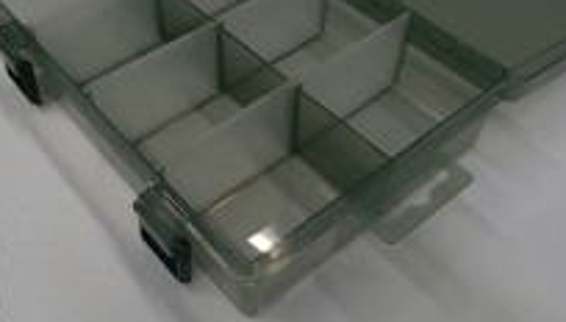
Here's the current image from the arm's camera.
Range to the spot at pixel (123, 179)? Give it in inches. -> 9.8 in
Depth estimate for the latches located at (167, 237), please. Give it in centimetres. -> 19.9 cm
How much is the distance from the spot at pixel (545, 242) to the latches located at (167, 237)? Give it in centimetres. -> 14.2 cm
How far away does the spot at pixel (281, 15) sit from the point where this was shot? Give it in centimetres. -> 27.6 cm
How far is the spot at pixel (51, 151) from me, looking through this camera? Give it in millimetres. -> 258 mm
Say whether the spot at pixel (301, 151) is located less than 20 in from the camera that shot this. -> yes
